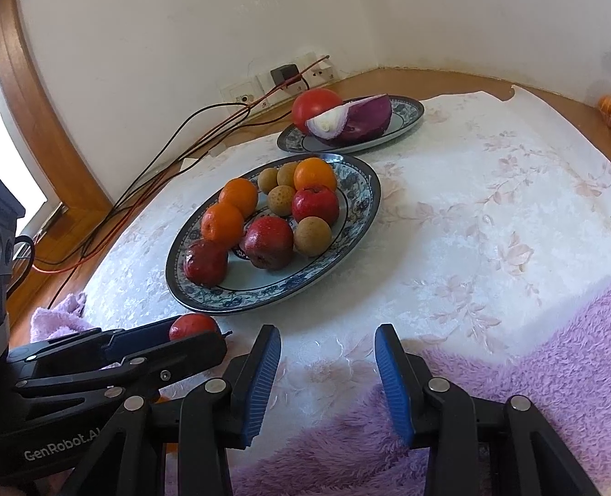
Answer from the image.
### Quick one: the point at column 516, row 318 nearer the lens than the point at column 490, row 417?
No

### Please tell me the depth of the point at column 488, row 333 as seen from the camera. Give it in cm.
About 10.4 cm.

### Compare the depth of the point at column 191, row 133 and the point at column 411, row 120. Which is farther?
That's the point at column 191, row 133.

